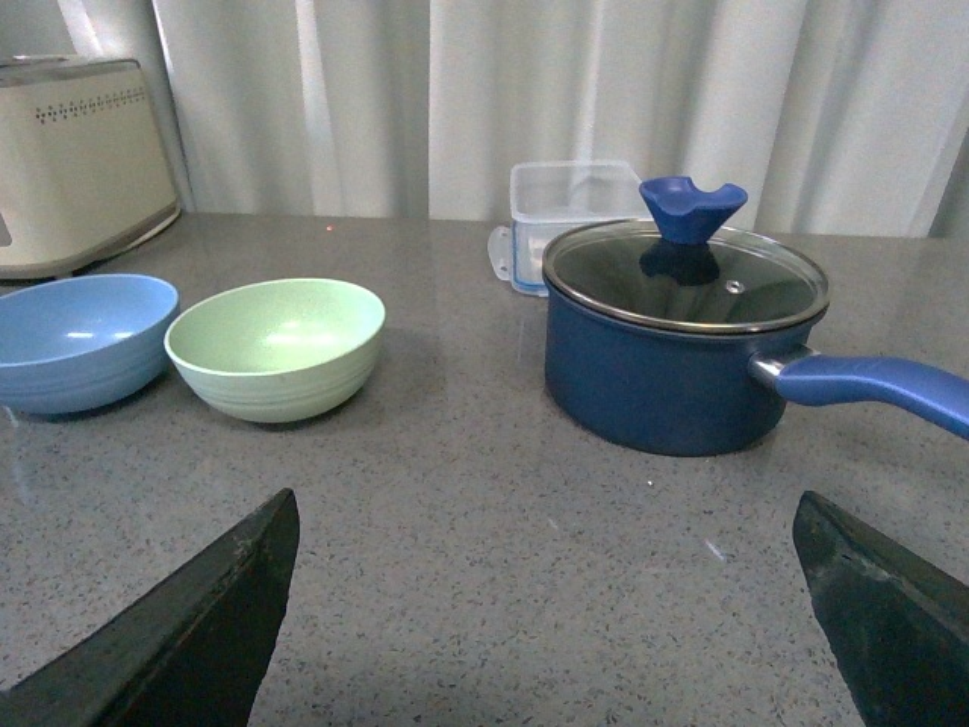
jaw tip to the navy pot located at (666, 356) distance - 22.2 cm.
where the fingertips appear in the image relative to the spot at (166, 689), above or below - Above.
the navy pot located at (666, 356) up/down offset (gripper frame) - Down 7.6 cm.
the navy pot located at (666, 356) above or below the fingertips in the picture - Above.
